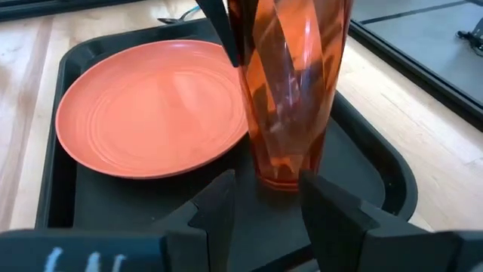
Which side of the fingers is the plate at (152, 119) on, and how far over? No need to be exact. 13 cm left.
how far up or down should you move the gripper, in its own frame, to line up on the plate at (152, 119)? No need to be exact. 3 cm down.
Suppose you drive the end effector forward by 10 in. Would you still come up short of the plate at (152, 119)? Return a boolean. False
